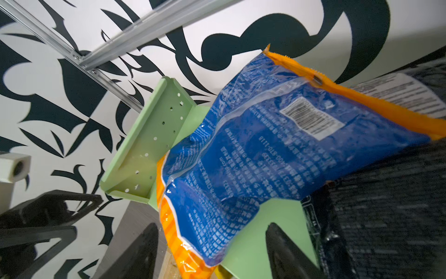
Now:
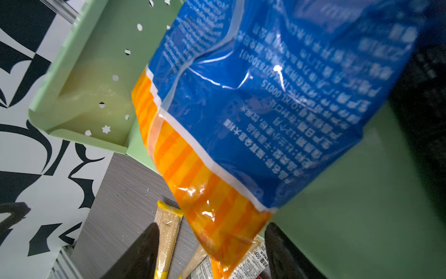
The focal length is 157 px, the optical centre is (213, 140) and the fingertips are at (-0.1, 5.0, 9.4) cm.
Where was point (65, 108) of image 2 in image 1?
[118, 176]
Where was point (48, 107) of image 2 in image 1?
[111, 178]
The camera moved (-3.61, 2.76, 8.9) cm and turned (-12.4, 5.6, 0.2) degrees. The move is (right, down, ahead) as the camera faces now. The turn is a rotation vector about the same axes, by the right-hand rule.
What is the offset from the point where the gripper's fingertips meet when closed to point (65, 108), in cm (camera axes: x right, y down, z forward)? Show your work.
In image 1: (118, 176)
Lens distortion: small, but non-square pixels can throw off triangulation
Depth by eye ≈ 13.4 cm
Right of the camera = (x − centre x) × depth ÷ focal length = (65 − 213) × 13.4 ÷ 157 = -12.6 cm
Down from the camera = (y − centre y) × depth ÷ focal length = (108 − 140) × 13.4 ÷ 157 = -2.7 cm
From the fingertips = (right, down, depth) − fingertips = (-12.6, -2.7, 13.4) − (-0.1, 5.0, 9.4) = (-12.5, -7.7, 4.0) cm
Between the fingers? no
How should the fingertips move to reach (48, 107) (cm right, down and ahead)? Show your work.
In image 1: (111, 178)
Lens distortion: small
Corrected for the turn = (111, 178) rotated by (12.4, -5.6, -0.2) degrees = (91, 145)
Disparity in x = 91 − 48 = 43 px
Pixels from centre = 91 − 213 = -122 px
Depth = (focal length × move right − pixels from centre × move ahead) ÷ disparity = (157 × (-3.61) − (-122) × 8.9) ÷ 43 = (-566.77 − (-1085.8)) ÷ 43 = 519.03 ÷ 43 = 12.1 cm
Right of the camera = (x − centre x) × depth ÷ focal length = (48 − 213) × 12.1 ÷ 157 = -12.7 cm
Down from the camera = (y − centre y) × depth ÷ focal length = (107 − 140) × 12.1 ÷ 157 = -2.5 cm
From the fingertips = (right, down, depth) − fingertips = (-12.7, -2.5, 12.1) − (-0.1, 5.0, 9.4) = (-12.6, -7.5, 2.7) cm
Between the fingers? no
